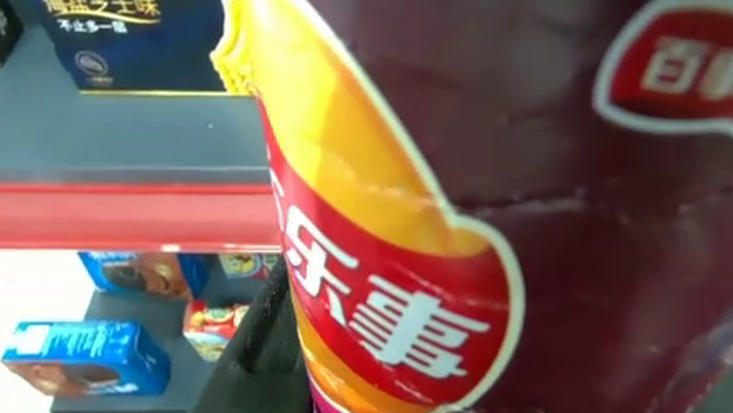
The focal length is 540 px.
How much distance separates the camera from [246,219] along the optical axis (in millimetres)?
313

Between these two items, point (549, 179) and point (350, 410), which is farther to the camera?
point (350, 410)

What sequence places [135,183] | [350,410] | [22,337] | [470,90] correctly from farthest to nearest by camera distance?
1. [22,337]
2. [135,183]
3. [350,410]
4. [470,90]

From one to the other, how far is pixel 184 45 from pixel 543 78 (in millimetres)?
319

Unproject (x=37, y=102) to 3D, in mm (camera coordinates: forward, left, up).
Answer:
(352, 200, 63)

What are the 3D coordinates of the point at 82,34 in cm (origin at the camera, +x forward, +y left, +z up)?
(32.2, 15.8, 9.6)

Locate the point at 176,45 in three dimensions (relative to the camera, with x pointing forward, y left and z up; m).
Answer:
(0.323, 0.107, 0.091)

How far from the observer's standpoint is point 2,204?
1.040 feet

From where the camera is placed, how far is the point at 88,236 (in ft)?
1.055

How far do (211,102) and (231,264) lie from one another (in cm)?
41.6

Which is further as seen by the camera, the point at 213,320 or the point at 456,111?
the point at 213,320

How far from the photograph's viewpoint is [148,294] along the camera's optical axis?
29.26 inches

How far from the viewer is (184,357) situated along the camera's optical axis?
0.688m

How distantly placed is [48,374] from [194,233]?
435 mm

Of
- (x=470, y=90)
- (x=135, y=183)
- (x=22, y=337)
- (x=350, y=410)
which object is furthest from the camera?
(x=22, y=337)

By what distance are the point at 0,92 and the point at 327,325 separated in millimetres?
380

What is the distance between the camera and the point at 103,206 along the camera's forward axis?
315mm

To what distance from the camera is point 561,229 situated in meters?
0.043

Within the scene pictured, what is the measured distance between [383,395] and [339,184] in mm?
28

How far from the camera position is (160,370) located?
2.149 feet

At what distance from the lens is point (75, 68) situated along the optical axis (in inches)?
13.43

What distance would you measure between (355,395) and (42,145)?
32.9cm

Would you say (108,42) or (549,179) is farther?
(108,42)
